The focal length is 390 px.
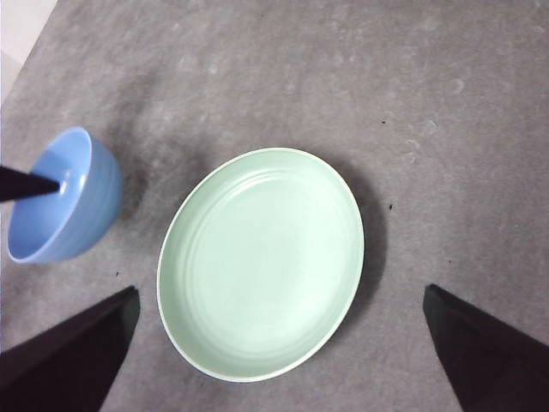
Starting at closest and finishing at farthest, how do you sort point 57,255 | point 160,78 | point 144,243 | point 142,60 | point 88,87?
point 57,255
point 144,243
point 160,78
point 142,60
point 88,87

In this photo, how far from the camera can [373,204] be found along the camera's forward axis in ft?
1.06

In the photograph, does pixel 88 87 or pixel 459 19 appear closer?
pixel 459 19

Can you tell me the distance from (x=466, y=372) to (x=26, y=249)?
0.41m

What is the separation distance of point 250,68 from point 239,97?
0.04m

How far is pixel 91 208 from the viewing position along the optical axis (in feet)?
1.12

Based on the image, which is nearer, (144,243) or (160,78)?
(144,243)

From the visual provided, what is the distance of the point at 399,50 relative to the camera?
1.215 feet

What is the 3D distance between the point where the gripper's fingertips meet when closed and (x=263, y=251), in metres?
0.23

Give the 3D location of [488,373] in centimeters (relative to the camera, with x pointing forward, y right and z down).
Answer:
(9.0, 4.8, 3.9)

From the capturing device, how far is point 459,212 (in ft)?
0.95

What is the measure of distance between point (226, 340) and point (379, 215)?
16.8 cm

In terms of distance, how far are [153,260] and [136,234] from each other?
46mm

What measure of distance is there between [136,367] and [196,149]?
0.23 m

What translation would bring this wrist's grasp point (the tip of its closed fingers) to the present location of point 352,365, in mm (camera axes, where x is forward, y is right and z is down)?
(159, 50, 87)

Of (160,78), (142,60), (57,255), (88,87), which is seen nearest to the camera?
(57,255)

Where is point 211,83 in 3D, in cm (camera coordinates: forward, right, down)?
(48.0, -8.7, -15.0)

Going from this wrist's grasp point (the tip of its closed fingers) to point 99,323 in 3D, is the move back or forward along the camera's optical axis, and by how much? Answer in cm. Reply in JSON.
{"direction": "back", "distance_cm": 2.3}

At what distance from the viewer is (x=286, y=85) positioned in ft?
1.38

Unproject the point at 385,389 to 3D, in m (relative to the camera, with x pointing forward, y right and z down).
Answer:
(0.266, 0.071, 0.126)

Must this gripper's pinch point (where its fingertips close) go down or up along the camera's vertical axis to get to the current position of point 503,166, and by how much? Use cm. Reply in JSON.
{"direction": "up", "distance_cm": 5.8}

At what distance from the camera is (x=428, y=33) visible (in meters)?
0.36

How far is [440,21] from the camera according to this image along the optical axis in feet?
1.19

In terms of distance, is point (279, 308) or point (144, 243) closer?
point (279, 308)

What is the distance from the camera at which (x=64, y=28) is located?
74.5 cm

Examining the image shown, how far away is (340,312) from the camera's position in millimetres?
272

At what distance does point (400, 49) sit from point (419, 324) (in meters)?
0.25
